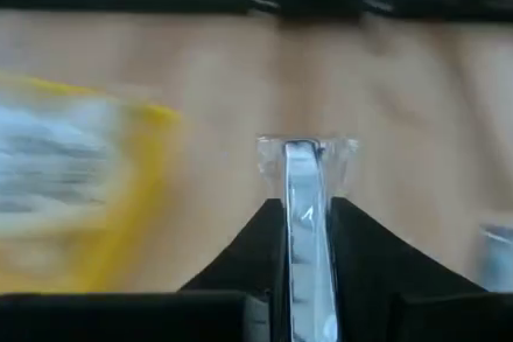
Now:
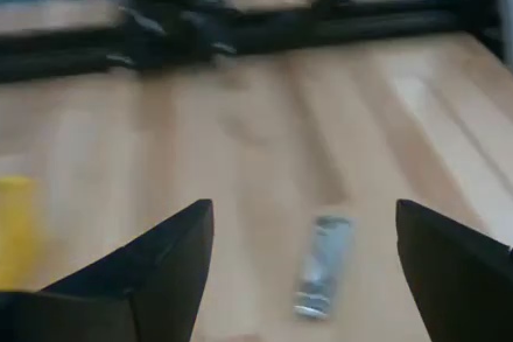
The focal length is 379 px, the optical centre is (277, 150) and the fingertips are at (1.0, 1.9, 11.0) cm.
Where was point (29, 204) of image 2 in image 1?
[170, 139]
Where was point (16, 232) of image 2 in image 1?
[158, 167]
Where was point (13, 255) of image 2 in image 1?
[151, 190]
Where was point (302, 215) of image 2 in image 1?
[466, 217]
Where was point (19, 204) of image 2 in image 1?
[163, 137]
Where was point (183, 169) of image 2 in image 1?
[322, 134]
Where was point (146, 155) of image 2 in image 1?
[282, 109]
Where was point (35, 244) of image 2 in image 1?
[168, 183]
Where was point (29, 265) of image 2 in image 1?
[161, 202]
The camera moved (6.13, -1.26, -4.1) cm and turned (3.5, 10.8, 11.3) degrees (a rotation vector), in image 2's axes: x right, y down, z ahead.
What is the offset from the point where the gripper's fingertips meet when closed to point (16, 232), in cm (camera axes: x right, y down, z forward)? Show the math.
In image 1: (158, 167)
Lens distortion: small
Corrected for the turn = (158, 167) rotated by (-3.5, -10.8, -11.3) degrees = (82, 225)
Disparity in x = 82 - 16 = 66 px
Pixels from centre = 82 - 277 = -195 px
Depth = (focal length * move right - pixels from centre * move ahead) / disparity = (379 * 6.13 - (-195) * (-4.1)) / 66 = (2323.27 - 799.5) / 66 = 1523.77 / 66 = 23.1 cm
Right of the camera ~ -16.1 cm
Down from the camera ~ 5.0 cm
Offset = (right, down, depth) - fingertips = (-16.1, 5.0, 23.1) - (1.0, 1.9, 11.0) = (-17.1, 3.1, 12.1) cm
Would closing now pinch that exact spot? no
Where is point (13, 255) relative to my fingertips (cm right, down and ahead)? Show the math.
In image 1: (151, 190)
Lens distortion: small
Corrected for the turn = (151, 190) rotated by (-3.5, -10.8, -11.3) degrees = (78, 252)
Disparity in x = 78 - 13 = 65 px
Pixels from centre = 78 - 277 = -199 px
Depth = (focal length * move right - pixels from centre * move ahead) / disparity = (379 * 6.13 - (-199) * (-4.1)) / 65 = (2323.27 - 815.9) / 65 = 1507.37 / 65 = 23.2 cm
Right of the camera ~ -16.4 cm
Down from the camera ~ 6.4 cm
Offset = (right, down, depth) - fingertips = (-16.4, 6.4, 23.2) - (1.0, 1.9, 11.0) = (-17.4, 4.5, 12.2) cm
Would closing now pinch that exact spot? no
